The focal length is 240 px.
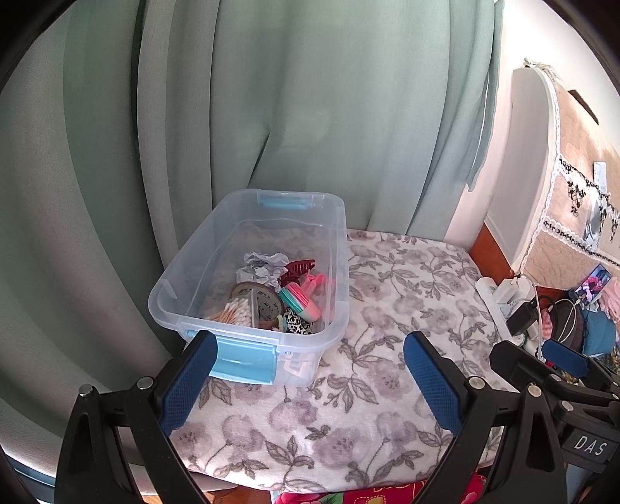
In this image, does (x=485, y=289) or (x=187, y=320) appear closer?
(x=187, y=320)

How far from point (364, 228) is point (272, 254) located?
24.0 centimetres

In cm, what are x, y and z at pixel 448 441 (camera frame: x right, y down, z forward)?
(19.6, 24.8, 22.4)

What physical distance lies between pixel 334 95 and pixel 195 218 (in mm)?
352

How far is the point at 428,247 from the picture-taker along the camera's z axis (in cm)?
57.6

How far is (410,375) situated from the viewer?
316mm

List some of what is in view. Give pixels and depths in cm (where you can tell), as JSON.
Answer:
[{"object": "clear container", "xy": [248, 271]}, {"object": "floral blanket", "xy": [388, 310], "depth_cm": 41.5}]

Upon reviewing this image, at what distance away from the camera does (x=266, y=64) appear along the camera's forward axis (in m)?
0.325

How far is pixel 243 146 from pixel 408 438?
0.567 meters

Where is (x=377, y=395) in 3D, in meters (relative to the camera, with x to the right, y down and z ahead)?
(0.097, 0.184, 0.295)

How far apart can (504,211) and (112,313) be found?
762 millimetres

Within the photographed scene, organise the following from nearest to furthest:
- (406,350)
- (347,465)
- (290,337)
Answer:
(406,350) → (290,337) → (347,465)

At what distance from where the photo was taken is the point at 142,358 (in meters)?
0.283

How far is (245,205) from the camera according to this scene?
421 mm

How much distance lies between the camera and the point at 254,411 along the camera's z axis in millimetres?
272

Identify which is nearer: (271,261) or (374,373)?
(374,373)

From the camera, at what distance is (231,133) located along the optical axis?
0.385m

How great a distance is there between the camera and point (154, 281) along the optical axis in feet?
1.280
